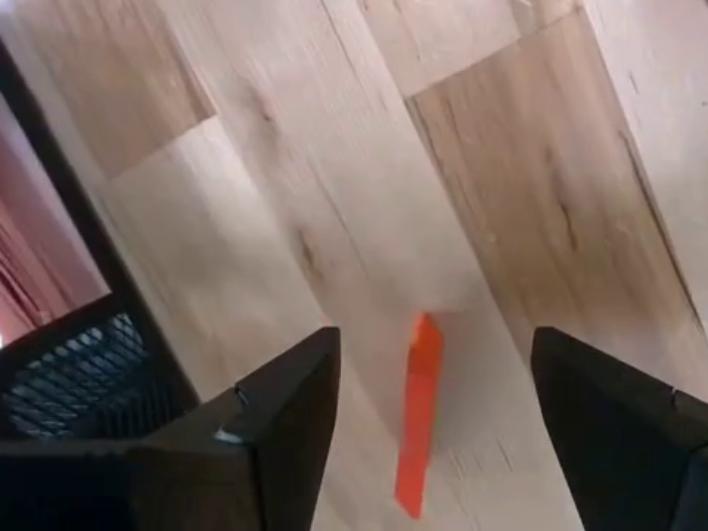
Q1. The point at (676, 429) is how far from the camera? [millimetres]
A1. The camera is 58 millimetres from the point at (676, 429).

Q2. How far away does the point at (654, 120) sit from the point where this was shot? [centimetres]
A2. About 8.7 centimetres.

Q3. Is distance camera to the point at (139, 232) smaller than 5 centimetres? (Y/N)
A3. N

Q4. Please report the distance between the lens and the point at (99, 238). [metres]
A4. Close to 0.131 metres.

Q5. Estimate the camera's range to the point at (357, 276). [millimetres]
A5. Somewhere near 111 millimetres.

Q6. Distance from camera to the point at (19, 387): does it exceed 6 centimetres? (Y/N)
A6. Y

